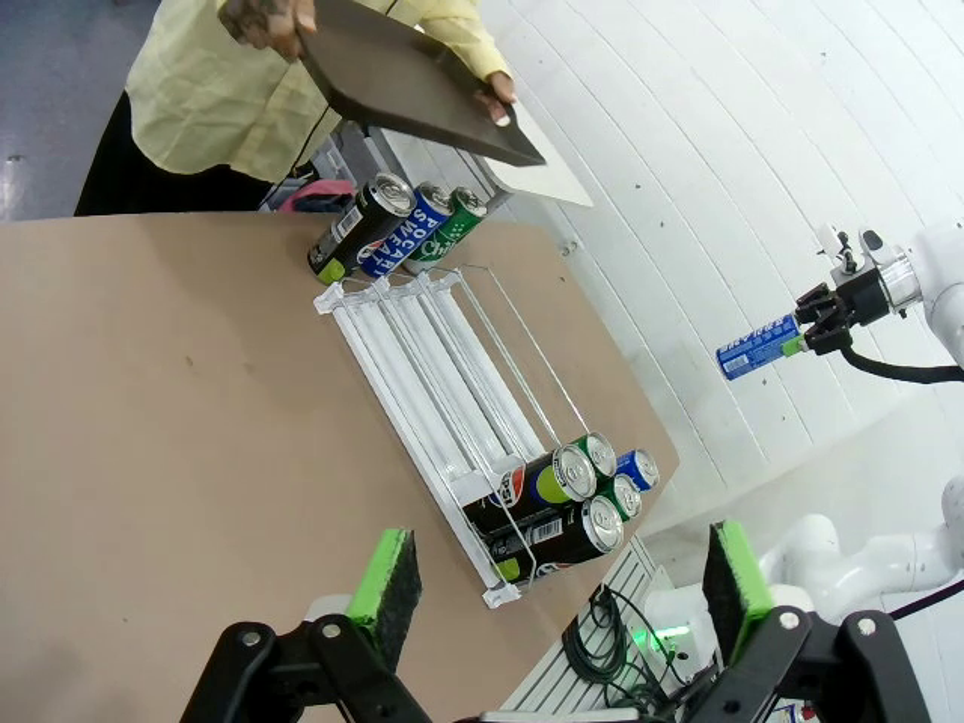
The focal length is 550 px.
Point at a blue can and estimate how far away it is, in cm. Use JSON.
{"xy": [433, 210], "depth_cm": 58.7}
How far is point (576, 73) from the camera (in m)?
1.936
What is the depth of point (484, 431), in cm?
65.9
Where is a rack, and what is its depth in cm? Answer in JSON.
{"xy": [463, 428], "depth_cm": 63.1}
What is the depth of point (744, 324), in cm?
177.6
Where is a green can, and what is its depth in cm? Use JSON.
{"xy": [470, 210], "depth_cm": 64.8}
